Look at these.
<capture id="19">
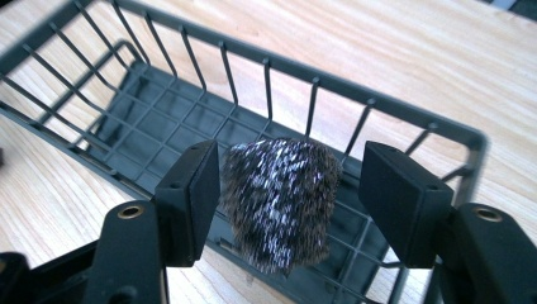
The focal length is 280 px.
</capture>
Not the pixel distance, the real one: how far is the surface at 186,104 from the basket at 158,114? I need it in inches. I get 0.9 inches.
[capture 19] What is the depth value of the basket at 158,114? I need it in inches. Estimated at 8.1 inches.
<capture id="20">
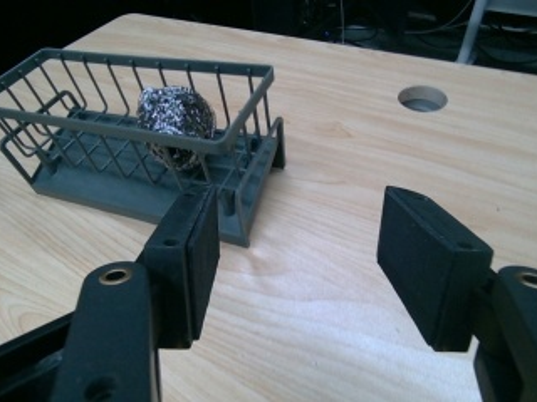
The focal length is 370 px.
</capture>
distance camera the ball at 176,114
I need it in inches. Roughly 9.9 inches.
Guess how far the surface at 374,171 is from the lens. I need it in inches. About 12.7 inches.
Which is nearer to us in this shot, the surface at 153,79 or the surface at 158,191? The surface at 158,191, by the look of it.
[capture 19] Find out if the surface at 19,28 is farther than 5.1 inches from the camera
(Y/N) Y.
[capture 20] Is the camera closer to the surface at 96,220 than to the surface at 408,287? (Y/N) N.
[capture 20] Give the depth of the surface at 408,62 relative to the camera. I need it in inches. Looks like 17.2 inches.
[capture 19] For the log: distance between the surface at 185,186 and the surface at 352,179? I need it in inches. approx 5.1 inches
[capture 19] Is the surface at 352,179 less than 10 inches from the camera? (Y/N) Y.
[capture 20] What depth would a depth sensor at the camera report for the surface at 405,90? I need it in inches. Roughly 15.9 inches from the viewpoint.
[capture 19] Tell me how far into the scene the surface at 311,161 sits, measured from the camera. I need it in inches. I'd estimate 4.4 inches.
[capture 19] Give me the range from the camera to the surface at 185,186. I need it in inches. Its depth is about 2.8 inches.
